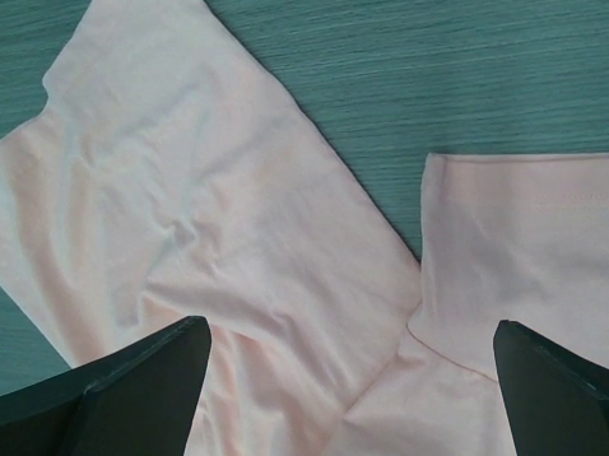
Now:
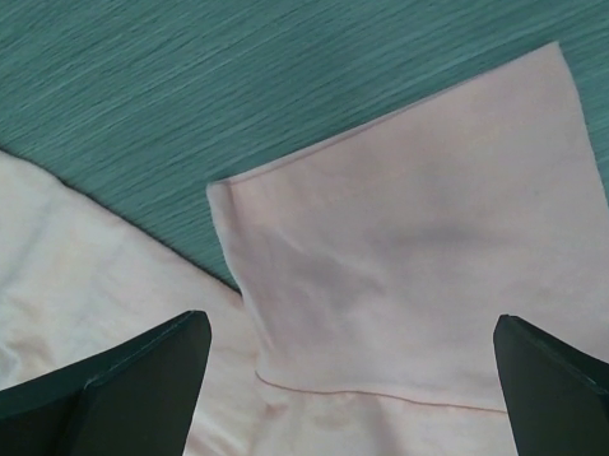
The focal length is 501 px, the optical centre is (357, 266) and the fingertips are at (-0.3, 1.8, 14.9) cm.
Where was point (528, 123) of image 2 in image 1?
out of view
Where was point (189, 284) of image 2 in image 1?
[371, 230]
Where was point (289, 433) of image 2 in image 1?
[411, 387]
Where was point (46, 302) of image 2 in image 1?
[237, 199]
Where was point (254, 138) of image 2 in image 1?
[484, 129]
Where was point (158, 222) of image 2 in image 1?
[367, 168]
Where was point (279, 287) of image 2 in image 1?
[458, 261]
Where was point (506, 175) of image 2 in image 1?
out of view
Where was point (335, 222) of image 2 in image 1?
[528, 225]
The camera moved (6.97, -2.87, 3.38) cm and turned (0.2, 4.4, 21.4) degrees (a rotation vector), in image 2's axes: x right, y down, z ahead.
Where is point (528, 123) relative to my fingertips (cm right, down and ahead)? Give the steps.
Same point in image 1: out of view, so can't triangulate
Depth by eye ≈ 22.3 cm
Right of the camera ≈ 7.7 cm
Down from the camera ≈ -6.5 cm
From the fingertips = (right, down, depth) − fingertips = (7.7, -6.5, 22.3) − (-0.3, 1.8, 14.9) = (8.0, -8.3, 7.4) cm
Is that point where the fingertips would close? no
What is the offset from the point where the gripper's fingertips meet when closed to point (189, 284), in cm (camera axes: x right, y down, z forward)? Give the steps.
Same point in image 1: (371, 230)
Lens distortion: small
Corrected for the turn = (371, 230) rotated by (-0.2, -4.4, -21.4) degrees = (320, 236)
Disparity in x = 320 − 189 = 131 px
Pixels from centre = 320 − 357 = -37 px
Depth = (focal length × move right − pixels from centre × move ahead) ÷ disparity = (501 × 6.97 − (-37) × 3.38) ÷ 131 = (3491.97 − (-125.06)) ÷ 131 = 3617.03 ÷ 131 = 27.6 cm
Right of the camera = (x − centre x) × depth ÷ focal length = (189 − 357) × 27.6 ÷ 501 = -9.3 cm
Down from the camera = (y − centre y) × depth ÷ focal length = (284 − 266) × 27.6 ÷ 501 = 1.0 cm
From the fingertips = (right, down, depth) − fingertips = (-9.3, 1.0, 27.6) − (-0.3, 1.8, 14.9) = (-9.0, -0.8, 12.7) cm
Is that point where the fingertips would close? no
